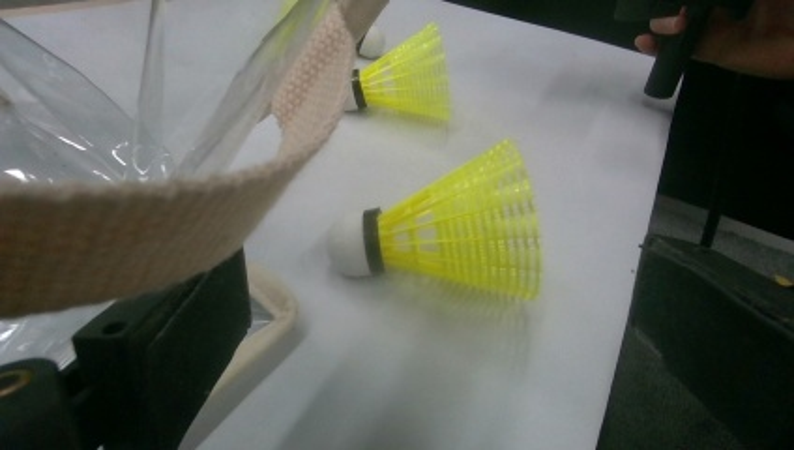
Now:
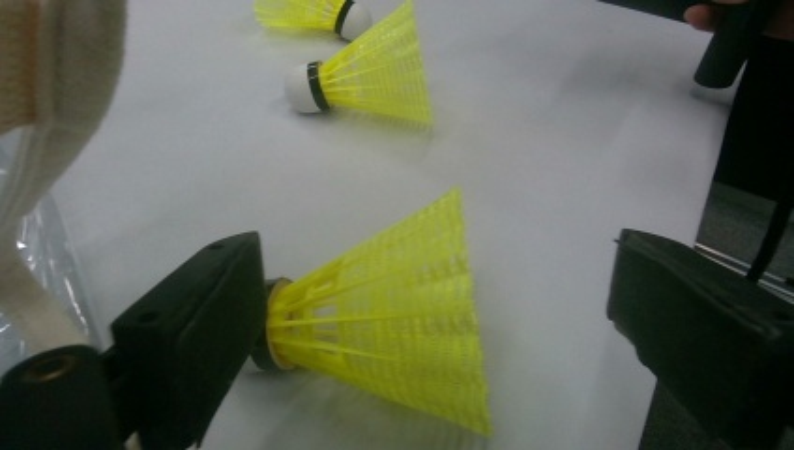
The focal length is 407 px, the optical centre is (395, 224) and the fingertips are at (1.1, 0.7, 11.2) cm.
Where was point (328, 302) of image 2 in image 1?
[426, 212]
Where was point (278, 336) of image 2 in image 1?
[385, 243]
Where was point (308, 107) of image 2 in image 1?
[349, 106]
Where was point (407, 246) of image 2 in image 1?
[483, 171]
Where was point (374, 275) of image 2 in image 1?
[461, 189]
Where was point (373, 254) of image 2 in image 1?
[453, 180]
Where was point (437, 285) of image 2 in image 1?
[508, 188]
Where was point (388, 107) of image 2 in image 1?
[416, 105]
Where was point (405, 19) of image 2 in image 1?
[433, 36]
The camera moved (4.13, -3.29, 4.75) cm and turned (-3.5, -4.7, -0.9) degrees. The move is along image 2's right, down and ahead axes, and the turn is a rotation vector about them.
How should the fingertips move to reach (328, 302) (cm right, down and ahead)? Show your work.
Match in image 1: (426, 212)
Lens distortion: small
Without the rotation = (426, 212) rotated by (3.5, 4.7, 0.9) degrees = (460, 188)
Disparity in x = 460 - 328 = 132 px
Pixels from centre = 460 - 395 = 65 px
Depth = (focal length * move right - pixels from centre * move ahead) / disparity = (407 * 4.13 - 65 * 4.75) / 132 = (1680.91 - 308.75) / 132 = 1372.16 / 132 = 10.4 cm
Right of the camera = (x - centre x) * depth / focal length = (328 - 395) * 10.4 / 407 = -1.7 cm
Down from the camera = (y - centre y) * depth / focal length = (302 - 224) * 10.4 / 407 = 2.0 cm
From the fingertips = (right, down, depth) - fingertips = (-1.7, 2.0, 10.4) - (1.1, 0.7, 11.2) = (-2.8, 1.3, -0.8) cm
Would closing now pinch that exact spot? maybe
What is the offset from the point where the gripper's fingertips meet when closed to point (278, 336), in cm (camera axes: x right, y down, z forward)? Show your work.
Match in image 1: (385, 243)
Lens distortion: small
Without the rotation = (385, 243) rotated by (3.5, 4.7, 0.9) degrees = (418, 218)
Disparity in x = 418 - 278 = 140 px
Pixels from centre = 418 - 395 = 23 px
Depth = (focal length * move right - pixels from centre * move ahead) / disparity = (407 * 4.13 - 23 * 4.75) / 140 = (1680.91 - 109.25) / 140 = 1571.66 / 140 = 11.2 cm
Right of the camera = (x - centre x) * depth / focal length = (278 - 395) * 11.2 / 407 = -3.2 cm
Down from the camera = (y - centre y) * depth / focal length = (336 - 224) * 11.2 / 407 = 3.1 cm
From the fingertips = (right, down, depth) - fingertips = (-3.2, 3.1, 11.2) - (1.1, 0.7, 11.2) = (-4.3, 2.4, 0.0) cm
Would closing now pinch that exact spot? no
